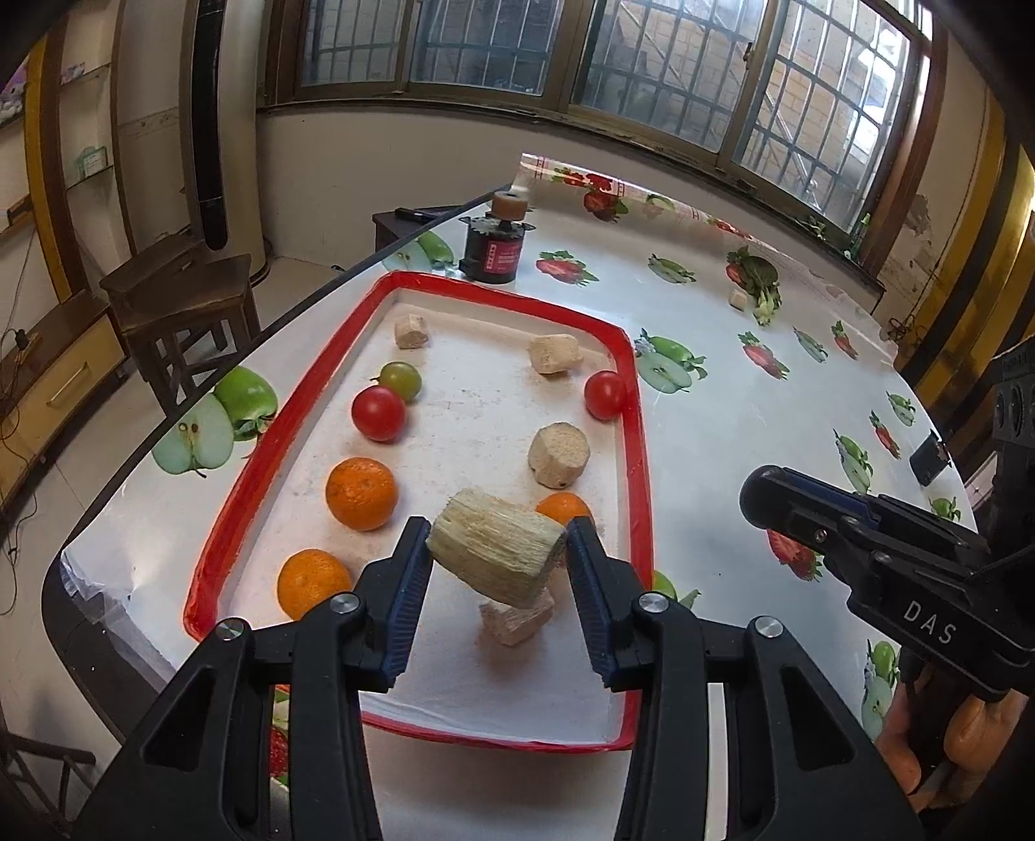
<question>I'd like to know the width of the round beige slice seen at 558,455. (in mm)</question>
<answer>33 mm</answer>
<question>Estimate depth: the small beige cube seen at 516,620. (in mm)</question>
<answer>156 mm</answer>
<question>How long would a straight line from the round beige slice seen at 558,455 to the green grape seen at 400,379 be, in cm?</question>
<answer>10.7 cm</answer>
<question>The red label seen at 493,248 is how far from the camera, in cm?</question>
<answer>35.9 cm</answer>
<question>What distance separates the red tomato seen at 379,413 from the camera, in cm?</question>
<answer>21.7 cm</answer>
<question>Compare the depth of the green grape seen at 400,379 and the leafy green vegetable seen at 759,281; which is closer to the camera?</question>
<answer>The green grape</answer>
